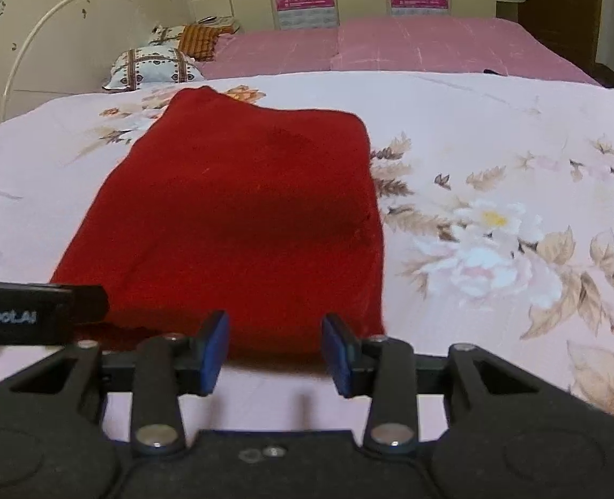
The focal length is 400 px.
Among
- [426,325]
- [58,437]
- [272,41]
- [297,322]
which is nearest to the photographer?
[58,437]

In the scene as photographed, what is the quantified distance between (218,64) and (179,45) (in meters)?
0.262

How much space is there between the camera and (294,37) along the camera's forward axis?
1.851 m

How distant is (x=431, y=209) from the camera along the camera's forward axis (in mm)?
303

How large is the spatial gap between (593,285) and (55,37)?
169.2 cm

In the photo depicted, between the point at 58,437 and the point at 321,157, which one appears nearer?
the point at 58,437

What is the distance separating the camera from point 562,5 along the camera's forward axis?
2.312m

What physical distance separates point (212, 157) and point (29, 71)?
1.300 meters

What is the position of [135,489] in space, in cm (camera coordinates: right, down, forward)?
(-2.3, 3.4, 4.5)

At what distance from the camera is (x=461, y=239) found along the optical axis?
275 mm

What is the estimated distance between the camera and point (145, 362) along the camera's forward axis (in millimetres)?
84

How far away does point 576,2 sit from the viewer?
2253 millimetres

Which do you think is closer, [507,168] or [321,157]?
[321,157]

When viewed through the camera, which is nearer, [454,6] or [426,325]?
[426,325]

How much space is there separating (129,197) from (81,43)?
1.529 meters

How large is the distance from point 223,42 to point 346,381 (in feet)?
7.299

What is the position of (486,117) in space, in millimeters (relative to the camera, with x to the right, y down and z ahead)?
(211, -150, 412)

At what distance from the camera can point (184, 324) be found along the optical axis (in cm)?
20.2

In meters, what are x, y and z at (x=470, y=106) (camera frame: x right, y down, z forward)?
(0.201, -0.169, 0.433)

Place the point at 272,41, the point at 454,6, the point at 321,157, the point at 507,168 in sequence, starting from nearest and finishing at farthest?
the point at 321,157 < the point at 507,168 < the point at 272,41 < the point at 454,6

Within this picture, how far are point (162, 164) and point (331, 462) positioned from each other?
0.276 m

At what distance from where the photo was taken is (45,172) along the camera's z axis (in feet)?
1.372

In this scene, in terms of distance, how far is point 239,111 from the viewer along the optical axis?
0.363 m
